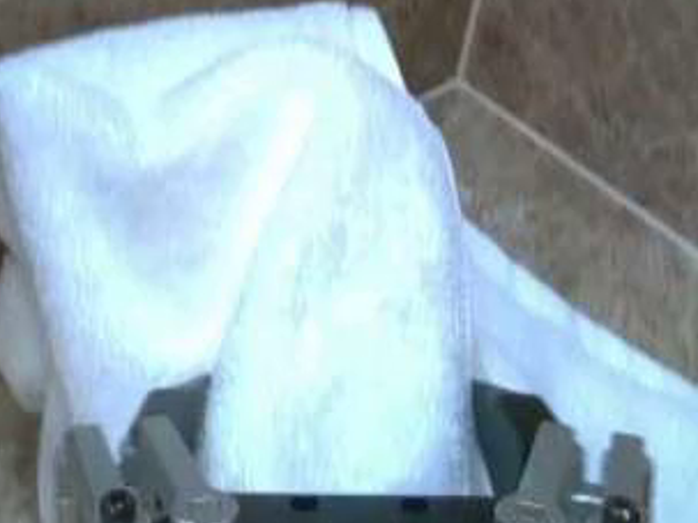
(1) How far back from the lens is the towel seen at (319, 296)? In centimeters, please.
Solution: Its depth is about 20.6 centimeters.
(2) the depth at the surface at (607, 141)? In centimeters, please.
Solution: About 46.2 centimeters from the camera.
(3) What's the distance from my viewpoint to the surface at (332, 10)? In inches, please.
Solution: Somewhere near 11.2 inches.
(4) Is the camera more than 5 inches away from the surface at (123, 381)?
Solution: yes
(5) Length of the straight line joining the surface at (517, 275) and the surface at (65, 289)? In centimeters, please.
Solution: Approximately 23.1 centimeters.
